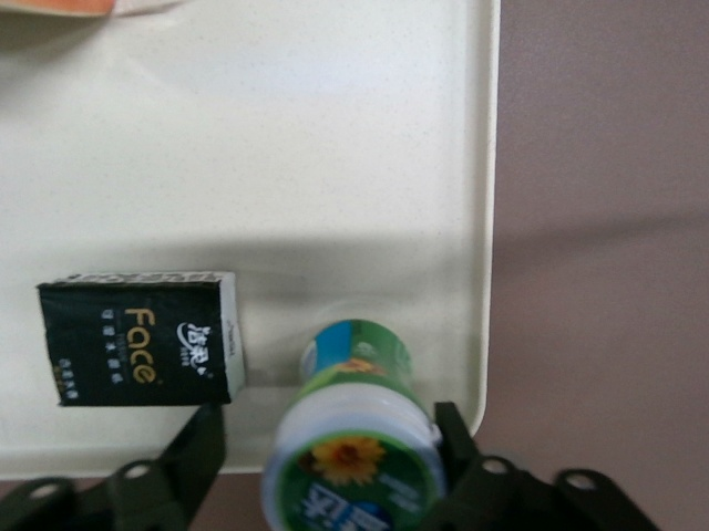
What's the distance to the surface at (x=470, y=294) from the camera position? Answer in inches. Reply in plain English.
The surface at (x=470, y=294) has a depth from the camera of 7.6 in.
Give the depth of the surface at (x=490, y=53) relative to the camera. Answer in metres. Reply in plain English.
The depth of the surface at (x=490, y=53) is 0.172 m.
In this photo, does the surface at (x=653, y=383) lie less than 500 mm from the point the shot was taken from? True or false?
True.
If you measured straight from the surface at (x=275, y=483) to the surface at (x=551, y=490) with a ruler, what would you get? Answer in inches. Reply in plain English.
Taking depth into account, the surface at (x=275, y=483) and the surface at (x=551, y=490) are 2.9 in apart.
